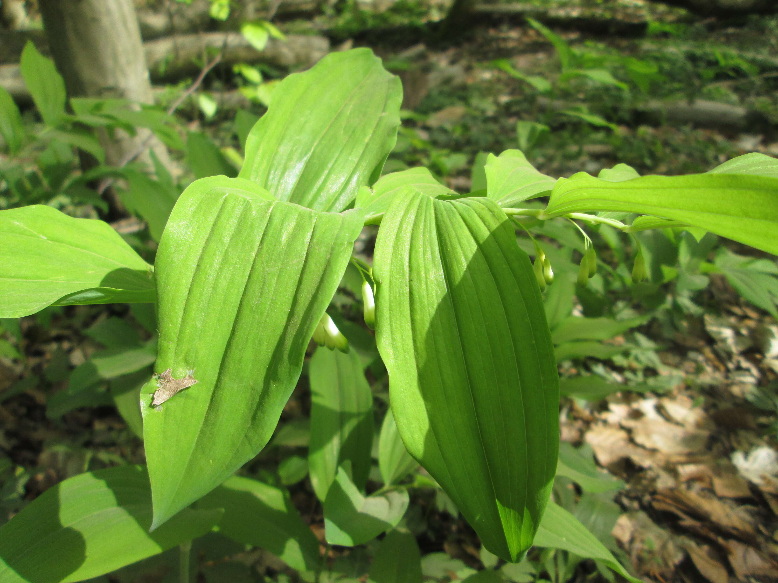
Given 0.083 meters, is the broad pleated leaf at (x=470, y=361) nearer the camera than that? Answer yes or no.
No.
Where along the depth axis is the spot at pixel (x=332, y=68), counting from the camera, in m?
0.203
Checking: how far is the broad pleated leaf at (x=470, y=361) from the spot at pixel (x=263, y=334), in m?
0.058
How much distance separates the camera from the spot at pixel (x=263, y=334), in m?
0.138
Compute the depth of the spot at pixel (x=494, y=229) in camera coordinates. Report lengths in m.
0.150
